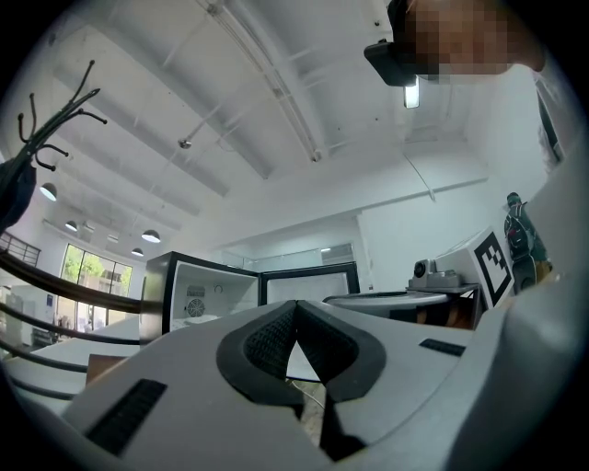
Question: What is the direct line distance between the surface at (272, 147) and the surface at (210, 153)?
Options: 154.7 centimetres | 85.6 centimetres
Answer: 154.7 centimetres

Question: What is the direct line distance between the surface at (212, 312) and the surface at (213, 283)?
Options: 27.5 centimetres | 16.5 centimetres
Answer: 16.5 centimetres

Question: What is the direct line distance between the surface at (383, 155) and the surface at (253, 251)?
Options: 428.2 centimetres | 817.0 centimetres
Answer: 428.2 centimetres

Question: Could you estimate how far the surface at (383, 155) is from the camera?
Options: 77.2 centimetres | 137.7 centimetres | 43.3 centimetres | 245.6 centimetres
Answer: 245.6 centimetres

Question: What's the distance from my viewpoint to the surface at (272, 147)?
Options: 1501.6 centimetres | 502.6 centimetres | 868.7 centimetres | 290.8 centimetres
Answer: 290.8 centimetres

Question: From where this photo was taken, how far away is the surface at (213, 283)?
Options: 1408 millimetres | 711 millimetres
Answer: 711 millimetres

